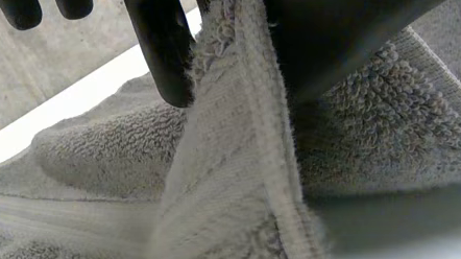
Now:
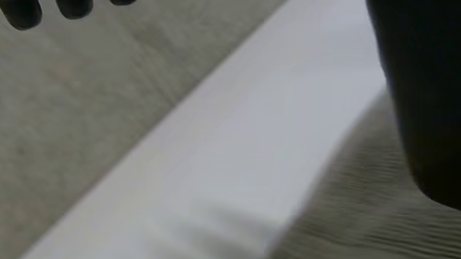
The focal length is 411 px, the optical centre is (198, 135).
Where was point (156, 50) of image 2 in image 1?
[30, 49]
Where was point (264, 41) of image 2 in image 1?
[131, 57]
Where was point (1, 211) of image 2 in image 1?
out of view
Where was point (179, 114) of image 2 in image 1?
[41, 110]
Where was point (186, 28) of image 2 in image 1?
[63, 34]
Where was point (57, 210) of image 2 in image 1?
out of view
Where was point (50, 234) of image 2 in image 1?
out of view
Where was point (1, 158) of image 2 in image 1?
out of view
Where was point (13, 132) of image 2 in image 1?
out of view
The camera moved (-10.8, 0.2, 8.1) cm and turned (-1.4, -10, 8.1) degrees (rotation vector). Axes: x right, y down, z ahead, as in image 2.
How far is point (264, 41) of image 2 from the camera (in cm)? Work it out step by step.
Same point in image 1: (131, 57)
Lens distortion: small
Without the rotation = (131, 57) rotated by (1.4, 10, -8.1) degrees = (192, 53)
Disparity in x = 192 - 264 = -72 px
Pixels from centre = 192 - 198 = -6 px
Depth = (focal length · move right - pixels from centre · move ahead) / disparity = (411 · (-10.8) - (-6) · 8.1) / (-72) = (-4438.8 - (-48.6)) / (-72) = -4390.2 / (-72) = 61.0 cm
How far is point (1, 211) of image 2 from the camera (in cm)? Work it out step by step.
Same point in image 1: out of view, so can't triangulate
Estimated depth ≈ 51.1 cm
